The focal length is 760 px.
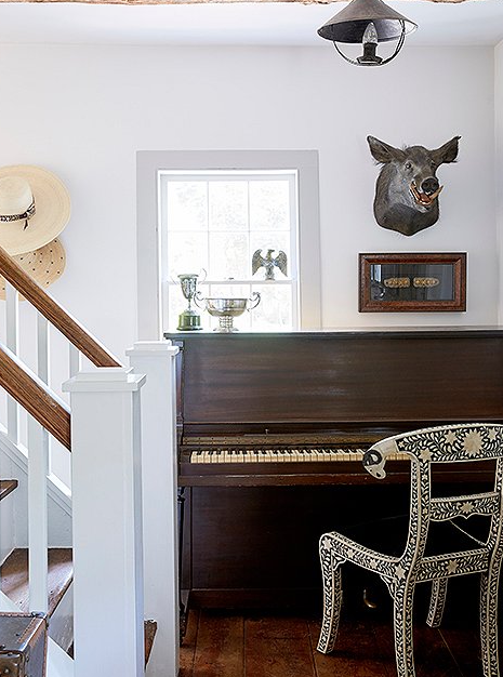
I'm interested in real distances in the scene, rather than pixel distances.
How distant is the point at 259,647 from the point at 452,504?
1.02 metres

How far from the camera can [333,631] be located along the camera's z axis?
2883 millimetres

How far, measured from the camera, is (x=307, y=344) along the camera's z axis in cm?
327

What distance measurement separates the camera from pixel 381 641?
3.02 meters

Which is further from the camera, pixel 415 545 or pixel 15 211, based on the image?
pixel 15 211

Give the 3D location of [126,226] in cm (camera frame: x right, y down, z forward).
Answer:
(-65, -58, 395)

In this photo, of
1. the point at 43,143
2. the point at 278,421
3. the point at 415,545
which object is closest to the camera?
the point at 415,545

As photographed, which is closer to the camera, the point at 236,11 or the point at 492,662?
the point at 492,662

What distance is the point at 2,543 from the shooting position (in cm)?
255

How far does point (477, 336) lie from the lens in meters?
3.29

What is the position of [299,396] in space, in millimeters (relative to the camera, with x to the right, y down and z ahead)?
(203, 247, 3253)

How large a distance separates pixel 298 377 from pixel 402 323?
988mm

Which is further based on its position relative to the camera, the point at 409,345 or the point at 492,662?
the point at 409,345

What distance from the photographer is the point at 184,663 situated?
9.30 feet

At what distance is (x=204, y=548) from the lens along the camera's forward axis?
3.28 meters

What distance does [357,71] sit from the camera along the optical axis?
395 cm

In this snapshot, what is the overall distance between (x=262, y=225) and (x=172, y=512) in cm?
192

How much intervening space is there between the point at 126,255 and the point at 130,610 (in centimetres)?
252

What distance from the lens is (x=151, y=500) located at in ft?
8.48

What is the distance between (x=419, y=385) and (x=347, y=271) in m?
0.92

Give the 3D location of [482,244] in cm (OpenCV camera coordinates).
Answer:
(121, -49, 399)

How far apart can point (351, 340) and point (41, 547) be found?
190 cm

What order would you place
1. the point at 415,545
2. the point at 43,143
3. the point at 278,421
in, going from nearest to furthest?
the point at 415,545 → the point at 278,421 → the point at 43,143
